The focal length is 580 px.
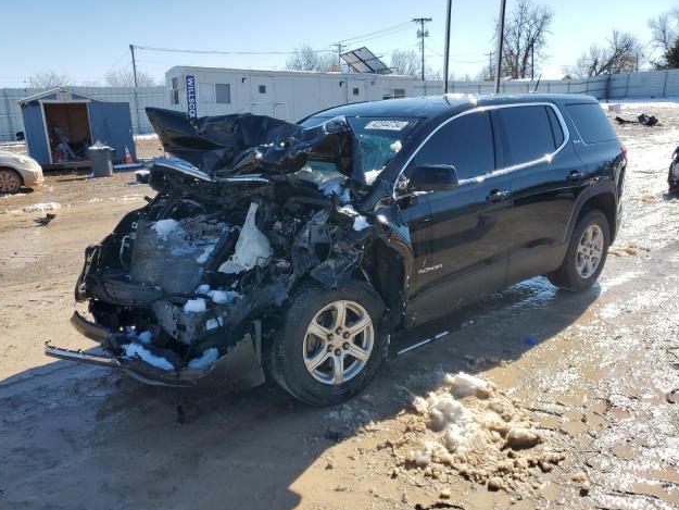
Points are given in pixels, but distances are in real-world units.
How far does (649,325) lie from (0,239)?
8807 millimetres

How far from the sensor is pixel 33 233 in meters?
9.27

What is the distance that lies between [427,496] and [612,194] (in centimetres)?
419

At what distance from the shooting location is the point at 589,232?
577 cm

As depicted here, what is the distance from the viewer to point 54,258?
7.66 meters

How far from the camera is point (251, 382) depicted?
134 inches

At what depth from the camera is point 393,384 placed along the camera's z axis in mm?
4026

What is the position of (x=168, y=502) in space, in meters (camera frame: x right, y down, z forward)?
(-0.86, 1.24, 2.88)

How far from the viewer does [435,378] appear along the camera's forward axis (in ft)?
13.3

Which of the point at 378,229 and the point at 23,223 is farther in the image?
the point at 23,223

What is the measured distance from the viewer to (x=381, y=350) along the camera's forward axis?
3942mm

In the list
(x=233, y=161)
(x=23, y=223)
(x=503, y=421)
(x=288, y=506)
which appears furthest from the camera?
(x=23, y=223)

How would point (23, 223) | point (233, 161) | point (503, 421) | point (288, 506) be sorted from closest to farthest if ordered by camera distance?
point (288, 506) → point (503, 421) → point (233, 161) → point (23, 223)

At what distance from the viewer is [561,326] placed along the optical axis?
16.5ft

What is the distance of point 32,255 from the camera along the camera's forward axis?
7867 mm

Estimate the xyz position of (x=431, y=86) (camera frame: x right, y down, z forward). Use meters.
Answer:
(5.97, -10.88, 37.24)

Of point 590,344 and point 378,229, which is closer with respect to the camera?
point 378,229

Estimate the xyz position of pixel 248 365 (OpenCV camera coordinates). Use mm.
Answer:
(-528, 641, 3327)

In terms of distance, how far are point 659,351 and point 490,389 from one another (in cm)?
161

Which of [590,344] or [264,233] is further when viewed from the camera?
[590,344]

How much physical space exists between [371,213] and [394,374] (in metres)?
1.25

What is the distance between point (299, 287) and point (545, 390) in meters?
1.85

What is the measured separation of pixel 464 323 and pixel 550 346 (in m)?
0.73
